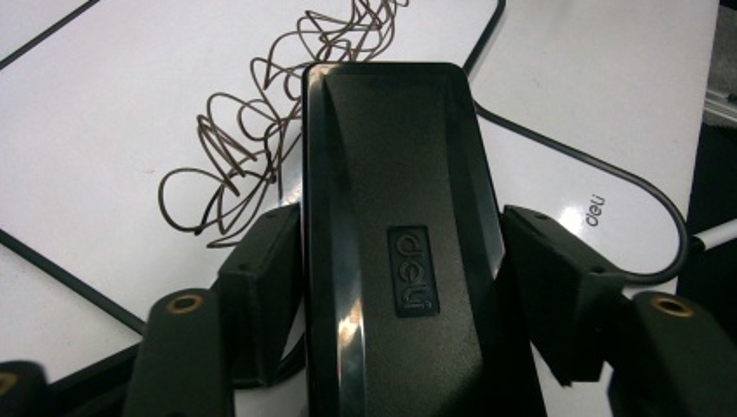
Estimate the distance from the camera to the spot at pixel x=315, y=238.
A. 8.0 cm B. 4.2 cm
A

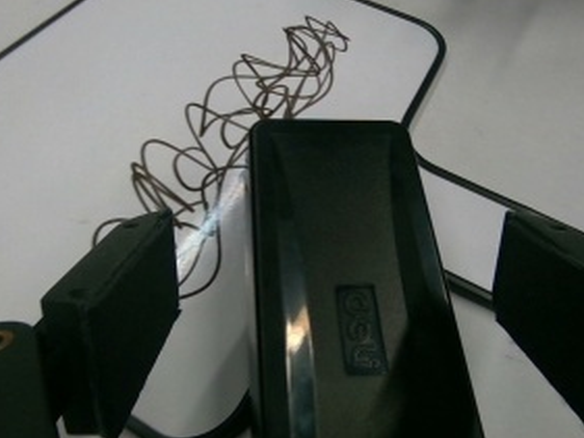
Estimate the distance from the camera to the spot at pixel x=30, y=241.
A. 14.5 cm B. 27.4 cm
A

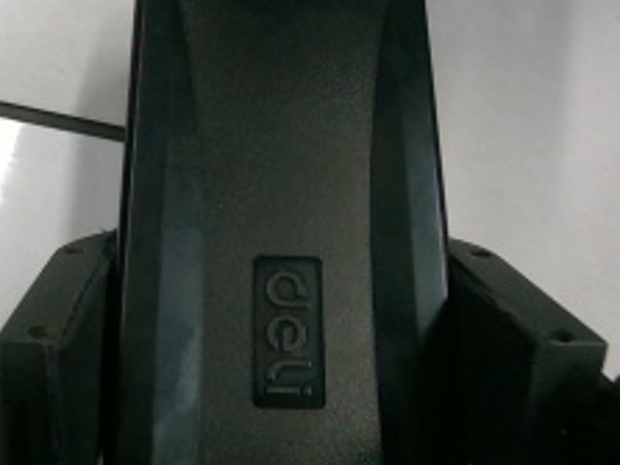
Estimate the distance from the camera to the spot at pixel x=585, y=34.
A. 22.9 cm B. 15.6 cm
B

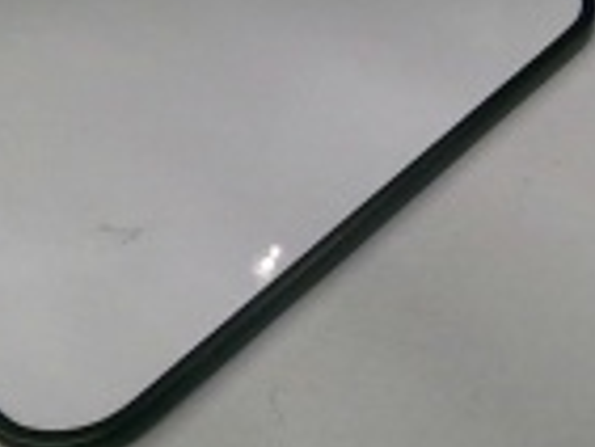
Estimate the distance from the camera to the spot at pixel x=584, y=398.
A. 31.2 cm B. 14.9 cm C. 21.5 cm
B

